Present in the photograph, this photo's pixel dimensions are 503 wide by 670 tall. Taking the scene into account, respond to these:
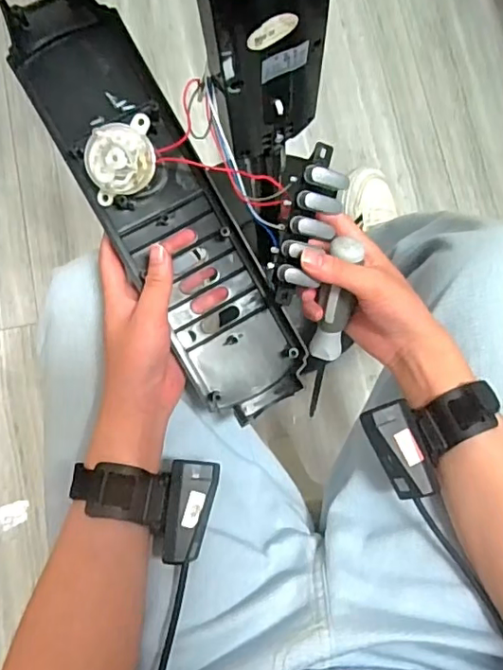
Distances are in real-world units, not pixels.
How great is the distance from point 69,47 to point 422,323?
34.5 cm

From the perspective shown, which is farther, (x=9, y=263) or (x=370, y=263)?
(x=9, y=263)

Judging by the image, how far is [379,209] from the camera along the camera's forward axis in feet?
3.075

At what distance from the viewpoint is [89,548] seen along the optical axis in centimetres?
37.2

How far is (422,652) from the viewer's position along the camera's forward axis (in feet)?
1.294

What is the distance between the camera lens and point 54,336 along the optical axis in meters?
0.465

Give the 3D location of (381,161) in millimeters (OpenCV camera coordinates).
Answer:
(255, -341, 1085)

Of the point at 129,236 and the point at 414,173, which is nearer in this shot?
the point at 129,236

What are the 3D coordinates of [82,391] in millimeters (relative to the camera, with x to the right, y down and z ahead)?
(-132, 44, 447)

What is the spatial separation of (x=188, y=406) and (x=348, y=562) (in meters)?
0.175

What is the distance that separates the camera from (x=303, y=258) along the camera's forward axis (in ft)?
1.278

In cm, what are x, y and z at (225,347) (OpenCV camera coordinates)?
(-2.1, 1.0, 46.3)

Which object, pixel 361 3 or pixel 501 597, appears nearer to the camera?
pixel 501 597

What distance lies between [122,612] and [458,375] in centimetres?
28.4

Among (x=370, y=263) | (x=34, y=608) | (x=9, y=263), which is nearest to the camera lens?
(x=34, y=608)

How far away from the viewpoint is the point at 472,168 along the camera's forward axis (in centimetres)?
108.9

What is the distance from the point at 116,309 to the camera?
0.417 meters

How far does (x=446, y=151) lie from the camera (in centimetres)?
109.6

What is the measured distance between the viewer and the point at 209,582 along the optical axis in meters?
0.419

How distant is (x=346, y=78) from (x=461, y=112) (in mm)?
245

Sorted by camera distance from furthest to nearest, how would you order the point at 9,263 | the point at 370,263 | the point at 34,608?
the point at 9,263
the point at 370,263
the point at 34,608

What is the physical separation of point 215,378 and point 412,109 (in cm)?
88.7

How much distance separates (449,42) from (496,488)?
42.43 inches
